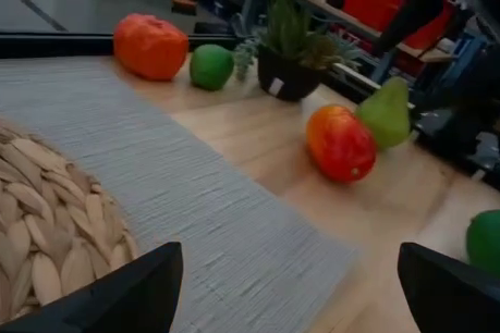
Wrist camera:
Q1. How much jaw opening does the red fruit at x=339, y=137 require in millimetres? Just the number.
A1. 60

